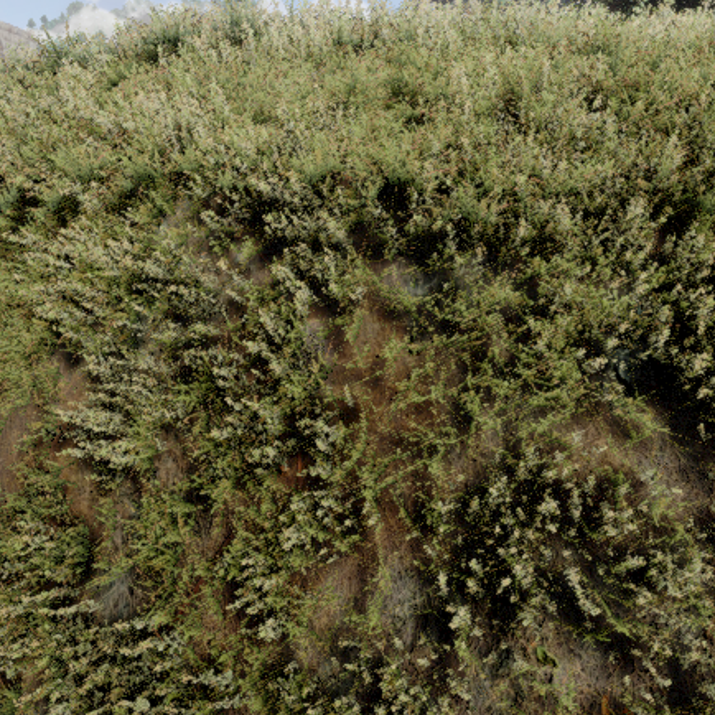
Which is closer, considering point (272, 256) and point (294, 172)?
point (294, 172)

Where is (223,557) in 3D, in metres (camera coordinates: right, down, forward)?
(-0.46, 0.69, 1.82)

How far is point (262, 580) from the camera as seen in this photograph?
1774mm

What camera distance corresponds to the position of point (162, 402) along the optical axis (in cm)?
214

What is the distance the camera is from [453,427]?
183 cm

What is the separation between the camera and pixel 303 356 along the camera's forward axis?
206 cm

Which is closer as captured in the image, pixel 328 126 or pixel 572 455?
pixel 572 455

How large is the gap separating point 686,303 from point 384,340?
3.32 ft

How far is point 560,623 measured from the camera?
1550 mm

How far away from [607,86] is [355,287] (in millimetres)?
1409

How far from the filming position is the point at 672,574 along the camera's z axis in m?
1.51

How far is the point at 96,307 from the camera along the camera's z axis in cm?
222

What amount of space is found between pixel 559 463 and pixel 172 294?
1703mm

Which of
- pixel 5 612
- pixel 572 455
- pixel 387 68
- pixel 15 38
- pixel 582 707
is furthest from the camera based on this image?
pixel 15 38

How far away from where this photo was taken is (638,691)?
145 cm

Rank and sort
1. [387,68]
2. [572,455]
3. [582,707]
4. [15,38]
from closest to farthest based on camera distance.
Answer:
1. [582,707]
2. [572,455]
3. [387,68]
4. [15,38]

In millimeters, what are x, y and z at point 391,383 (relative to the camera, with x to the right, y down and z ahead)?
(125, 92, 1907)

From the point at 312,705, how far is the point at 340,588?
0.34m

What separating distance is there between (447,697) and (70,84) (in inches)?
130

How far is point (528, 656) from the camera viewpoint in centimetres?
151

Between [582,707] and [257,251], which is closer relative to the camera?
[582,707]

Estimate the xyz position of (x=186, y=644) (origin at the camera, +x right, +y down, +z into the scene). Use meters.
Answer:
(-0.59, 1.01, 1.86)

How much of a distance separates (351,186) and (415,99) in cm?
51
